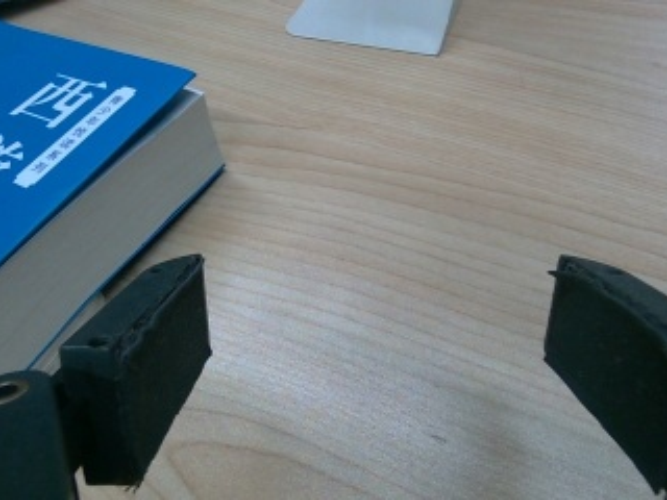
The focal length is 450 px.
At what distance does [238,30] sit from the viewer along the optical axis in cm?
24.3

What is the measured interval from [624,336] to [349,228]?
0.345ft

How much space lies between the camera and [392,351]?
5.45 inches

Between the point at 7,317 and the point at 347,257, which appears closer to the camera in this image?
the point at 7,317

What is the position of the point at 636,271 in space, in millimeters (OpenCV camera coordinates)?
(99, 7, 146)

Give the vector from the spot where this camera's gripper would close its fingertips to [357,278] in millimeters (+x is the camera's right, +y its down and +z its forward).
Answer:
(-1, 3, 41)

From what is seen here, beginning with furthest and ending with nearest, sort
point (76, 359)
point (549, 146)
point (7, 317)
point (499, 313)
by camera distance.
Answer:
point (549, 146) > point (499, 313) > point (7, 317) > point (76, 359)

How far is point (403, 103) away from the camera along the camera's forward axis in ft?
0.66

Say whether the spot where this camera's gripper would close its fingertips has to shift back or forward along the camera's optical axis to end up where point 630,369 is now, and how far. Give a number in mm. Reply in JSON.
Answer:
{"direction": "back", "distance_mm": 42}

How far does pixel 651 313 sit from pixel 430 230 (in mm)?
97

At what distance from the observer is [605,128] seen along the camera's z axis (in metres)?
0.18

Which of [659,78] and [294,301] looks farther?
[659,78]

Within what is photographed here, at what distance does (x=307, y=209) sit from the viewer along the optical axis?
17.2 cm

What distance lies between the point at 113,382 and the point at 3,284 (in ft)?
0.26

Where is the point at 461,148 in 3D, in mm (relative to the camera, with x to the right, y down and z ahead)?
(52, -41, 182)

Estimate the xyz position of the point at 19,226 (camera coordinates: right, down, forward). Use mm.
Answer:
(-82, -6, 119)

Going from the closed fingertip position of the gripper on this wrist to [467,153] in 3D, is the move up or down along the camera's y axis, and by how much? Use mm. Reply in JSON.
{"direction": "up", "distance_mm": 45}

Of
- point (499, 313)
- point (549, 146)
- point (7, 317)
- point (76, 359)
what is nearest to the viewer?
point (76, 359)

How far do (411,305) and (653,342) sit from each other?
0.08 m

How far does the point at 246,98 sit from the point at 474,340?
0.15 meters

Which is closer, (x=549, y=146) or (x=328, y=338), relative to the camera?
(x=328, y=338)

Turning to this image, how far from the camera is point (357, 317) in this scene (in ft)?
0.48

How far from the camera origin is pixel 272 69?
0.727 feet

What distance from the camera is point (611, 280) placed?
0.08 meters

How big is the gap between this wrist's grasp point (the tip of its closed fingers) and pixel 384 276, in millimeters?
42

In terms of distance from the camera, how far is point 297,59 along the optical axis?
0.738 feet

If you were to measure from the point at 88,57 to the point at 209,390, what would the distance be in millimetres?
124
